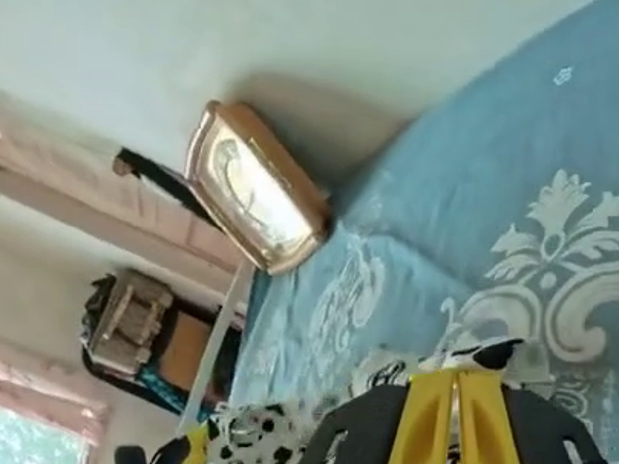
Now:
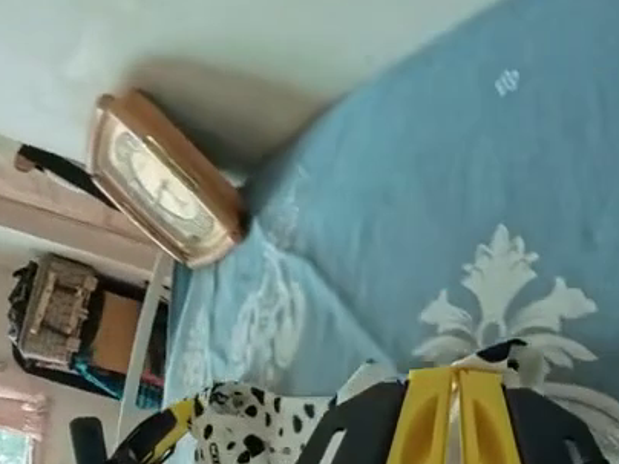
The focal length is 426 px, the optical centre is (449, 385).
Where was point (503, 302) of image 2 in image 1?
[562, 219]
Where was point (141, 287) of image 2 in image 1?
[214, 311]
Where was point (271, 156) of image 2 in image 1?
[357, 170]
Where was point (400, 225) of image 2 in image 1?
[475, 191]
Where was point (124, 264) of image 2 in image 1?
[201, 285]
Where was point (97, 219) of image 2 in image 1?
[180, 238]
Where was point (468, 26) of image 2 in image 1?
[531, 45]
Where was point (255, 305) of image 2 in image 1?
[335, 288]
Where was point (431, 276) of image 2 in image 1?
[502, 218]
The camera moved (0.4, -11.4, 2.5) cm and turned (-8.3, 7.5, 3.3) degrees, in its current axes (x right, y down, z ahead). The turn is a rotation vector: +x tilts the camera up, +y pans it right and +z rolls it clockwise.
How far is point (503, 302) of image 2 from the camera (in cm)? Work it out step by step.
In image 1: (562, 219)
Lens distortion: too large to triangulate
Depth ≈ 25.0 cm
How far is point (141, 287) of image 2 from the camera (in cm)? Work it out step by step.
In image 1: (214, 311)
Lens distortion: too large to triangulate
Depth ≈ 188.9 cm
